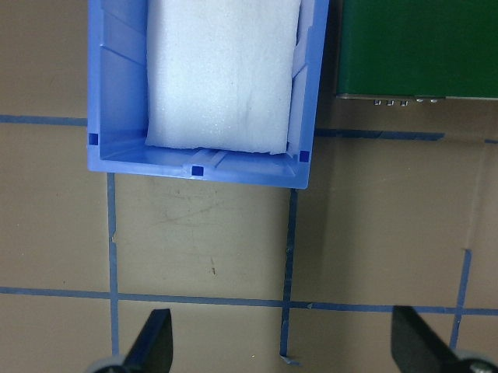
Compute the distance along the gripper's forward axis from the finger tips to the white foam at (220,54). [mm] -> 266 mm
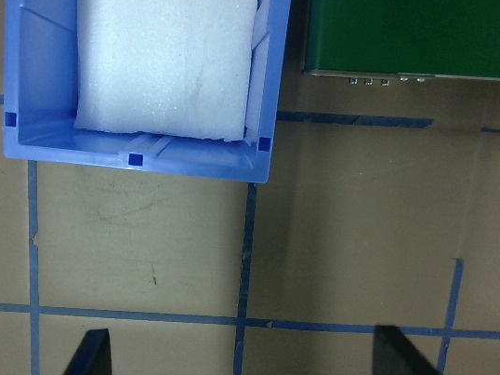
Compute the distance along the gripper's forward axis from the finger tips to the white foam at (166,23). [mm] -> 263 mm
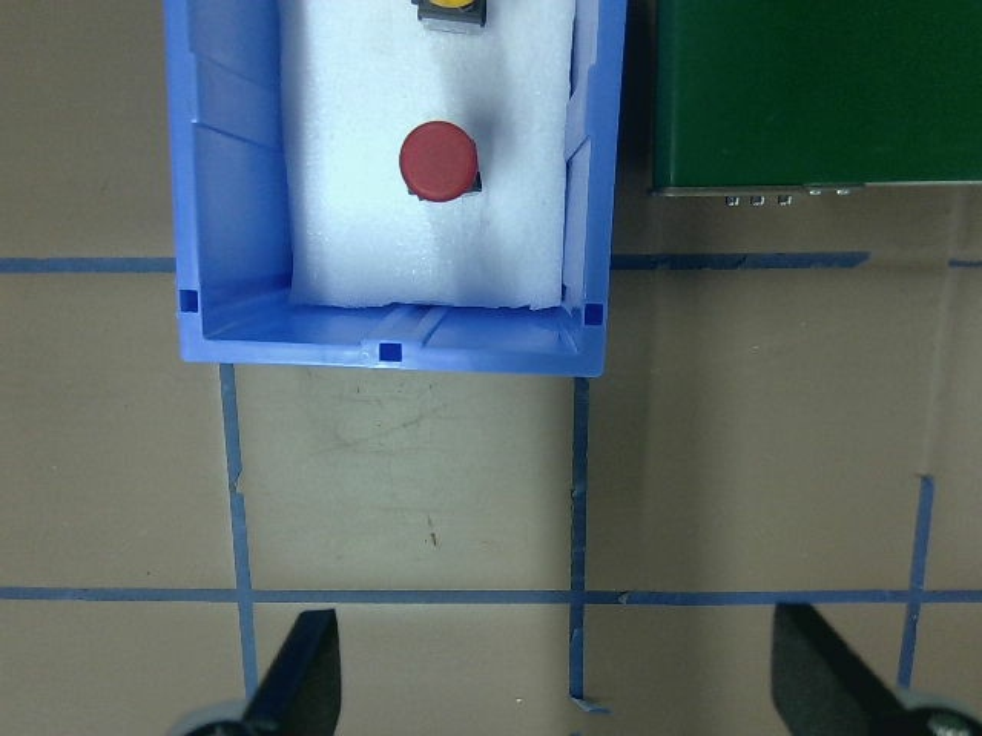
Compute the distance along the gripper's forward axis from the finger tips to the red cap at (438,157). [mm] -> 200 mm
